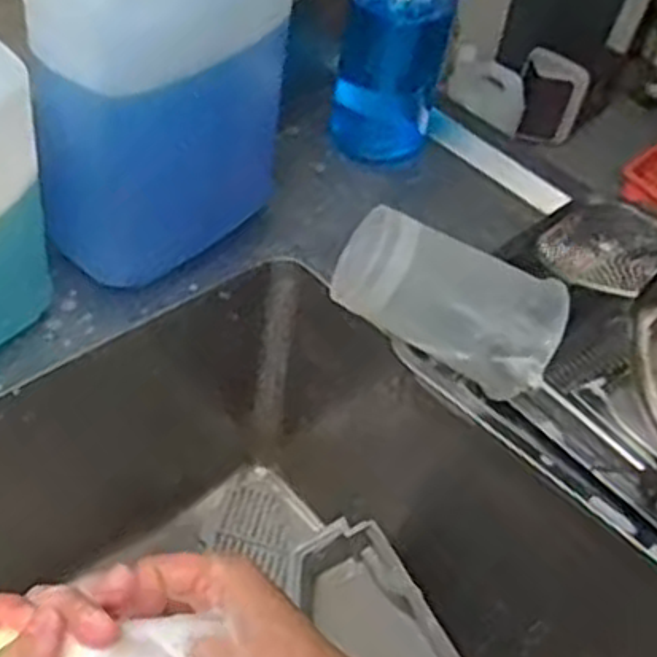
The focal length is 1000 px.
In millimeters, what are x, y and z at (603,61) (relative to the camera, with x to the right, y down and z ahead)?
(676, -667, 2567)

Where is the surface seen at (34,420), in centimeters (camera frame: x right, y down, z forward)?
(-31.0, 9.7, 102.1)

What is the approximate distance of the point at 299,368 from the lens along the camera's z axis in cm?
88.8

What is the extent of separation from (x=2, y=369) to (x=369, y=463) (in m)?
0.372

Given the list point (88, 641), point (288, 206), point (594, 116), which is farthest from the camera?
point (594, 116)

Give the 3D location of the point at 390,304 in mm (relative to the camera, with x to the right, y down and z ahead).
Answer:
(39, -16, 665)

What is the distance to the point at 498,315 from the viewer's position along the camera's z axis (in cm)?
67.1

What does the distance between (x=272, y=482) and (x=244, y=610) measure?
637 millimetres

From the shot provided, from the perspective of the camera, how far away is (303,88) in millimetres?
963

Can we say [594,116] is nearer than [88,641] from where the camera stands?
No

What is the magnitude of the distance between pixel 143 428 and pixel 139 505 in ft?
0.277

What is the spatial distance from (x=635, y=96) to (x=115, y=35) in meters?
2.251

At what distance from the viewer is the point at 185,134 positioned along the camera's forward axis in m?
0.759

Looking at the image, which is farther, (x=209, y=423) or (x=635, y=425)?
(x=209, y=423)

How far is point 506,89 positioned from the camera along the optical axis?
7.124ft

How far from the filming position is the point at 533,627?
84.3 cm

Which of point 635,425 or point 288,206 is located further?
point 288,206

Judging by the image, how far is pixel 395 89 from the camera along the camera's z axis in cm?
95.9

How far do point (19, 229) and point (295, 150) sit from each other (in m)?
0.335

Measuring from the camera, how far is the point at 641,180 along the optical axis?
241.1 centimetres

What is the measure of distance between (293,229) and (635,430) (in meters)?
0.339

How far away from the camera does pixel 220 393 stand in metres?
1.065

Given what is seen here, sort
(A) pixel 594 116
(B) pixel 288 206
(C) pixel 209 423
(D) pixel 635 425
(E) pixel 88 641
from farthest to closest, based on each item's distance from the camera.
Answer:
1. (A) pixel 594 116
2. (C) pixel 209 423
3. (B) pixel 288 206
4. (D) pixel 635 425
5. (E) pixel 88 641
